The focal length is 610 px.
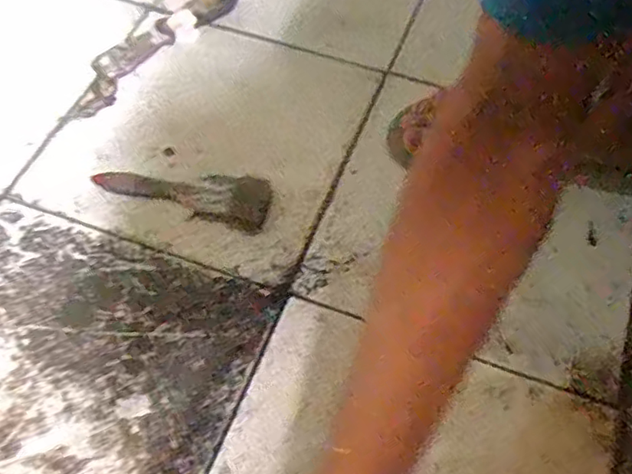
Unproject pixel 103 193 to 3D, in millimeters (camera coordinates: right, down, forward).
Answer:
(-209, -42, 603)

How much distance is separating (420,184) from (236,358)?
248 millimetres

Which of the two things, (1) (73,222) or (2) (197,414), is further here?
(1) (73,222)

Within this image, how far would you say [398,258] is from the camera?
0.566m

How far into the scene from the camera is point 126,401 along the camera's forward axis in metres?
0.499

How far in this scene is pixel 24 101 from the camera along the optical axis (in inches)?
38.55

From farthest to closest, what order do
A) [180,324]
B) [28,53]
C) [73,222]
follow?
[28,53] → [73,222] → [180,324]

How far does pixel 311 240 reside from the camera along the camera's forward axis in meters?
0.585

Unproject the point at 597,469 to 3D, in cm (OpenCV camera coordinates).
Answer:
(22.3, 18.4, 46.6)

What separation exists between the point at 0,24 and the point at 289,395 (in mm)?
680

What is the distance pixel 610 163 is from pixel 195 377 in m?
0.431

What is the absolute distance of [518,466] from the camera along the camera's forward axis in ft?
1.546

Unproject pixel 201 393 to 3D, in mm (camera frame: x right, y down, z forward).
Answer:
(-96, 132, 504)

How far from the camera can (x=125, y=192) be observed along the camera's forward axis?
0.608m

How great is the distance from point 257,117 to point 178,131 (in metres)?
0.086

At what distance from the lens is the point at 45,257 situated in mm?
574

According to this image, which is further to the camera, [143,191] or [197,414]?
[143,191]

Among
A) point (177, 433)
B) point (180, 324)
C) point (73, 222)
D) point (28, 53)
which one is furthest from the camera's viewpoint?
point (28, 53)

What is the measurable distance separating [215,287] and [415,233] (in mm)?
195

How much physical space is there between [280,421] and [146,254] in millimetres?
205

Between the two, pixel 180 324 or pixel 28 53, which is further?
pixel 28 53

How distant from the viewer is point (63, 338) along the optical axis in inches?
20.82

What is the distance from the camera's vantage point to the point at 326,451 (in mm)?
479
